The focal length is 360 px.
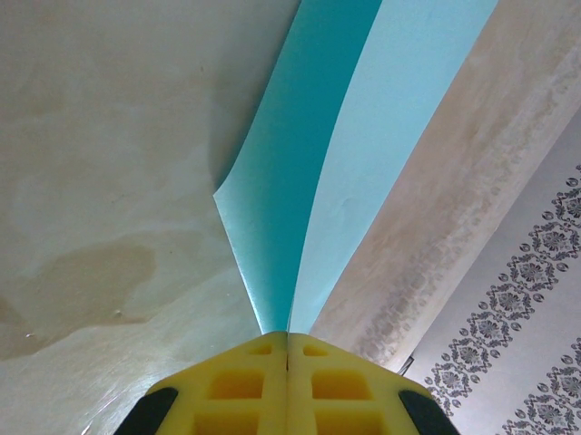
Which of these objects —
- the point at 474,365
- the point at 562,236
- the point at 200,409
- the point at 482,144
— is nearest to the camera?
the point at 200,409

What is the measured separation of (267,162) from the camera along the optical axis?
9.1 cm

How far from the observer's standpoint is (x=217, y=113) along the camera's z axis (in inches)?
3.05

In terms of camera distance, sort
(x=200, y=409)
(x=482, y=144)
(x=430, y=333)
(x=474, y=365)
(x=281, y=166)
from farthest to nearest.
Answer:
(x=430, y=333) → (x=474, y=365) → (x=482, y=144) → (x=281, y=166) → (x=200, y=409)

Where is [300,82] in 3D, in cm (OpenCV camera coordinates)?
(0.4, -3.3, 8.5)

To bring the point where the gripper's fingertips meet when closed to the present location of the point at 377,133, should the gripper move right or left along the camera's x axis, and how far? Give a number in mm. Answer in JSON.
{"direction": "right", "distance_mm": 31}

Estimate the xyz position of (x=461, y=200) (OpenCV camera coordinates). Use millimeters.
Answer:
(140, -16, 280)

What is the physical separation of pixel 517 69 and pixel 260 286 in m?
0.205

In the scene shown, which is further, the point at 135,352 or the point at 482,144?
the point at 482,144

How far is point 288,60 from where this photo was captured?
0.081 m

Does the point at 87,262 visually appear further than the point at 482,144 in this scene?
No

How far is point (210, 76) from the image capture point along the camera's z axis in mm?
71

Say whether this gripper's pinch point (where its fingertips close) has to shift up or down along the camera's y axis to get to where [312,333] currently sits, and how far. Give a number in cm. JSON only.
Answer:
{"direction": "down", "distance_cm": 2.8}

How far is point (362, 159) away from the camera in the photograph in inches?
4.96

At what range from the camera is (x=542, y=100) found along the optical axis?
0.295 m

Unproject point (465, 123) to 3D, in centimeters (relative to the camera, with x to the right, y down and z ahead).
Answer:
(9.8, -5.3, 19.3)

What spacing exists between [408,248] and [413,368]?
21.34 inches

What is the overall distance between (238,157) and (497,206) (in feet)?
1.409

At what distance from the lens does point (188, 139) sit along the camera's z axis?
0.075 metres

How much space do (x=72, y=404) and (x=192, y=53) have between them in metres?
0.093

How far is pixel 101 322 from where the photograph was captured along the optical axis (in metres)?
0.085

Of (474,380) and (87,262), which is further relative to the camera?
(474,380)

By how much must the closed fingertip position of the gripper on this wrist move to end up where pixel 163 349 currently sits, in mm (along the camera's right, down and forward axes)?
(-38, 5, 15)

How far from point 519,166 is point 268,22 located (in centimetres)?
41.3

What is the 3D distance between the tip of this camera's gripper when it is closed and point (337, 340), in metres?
0.157

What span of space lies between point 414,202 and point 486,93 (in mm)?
69

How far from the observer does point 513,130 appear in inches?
11.12
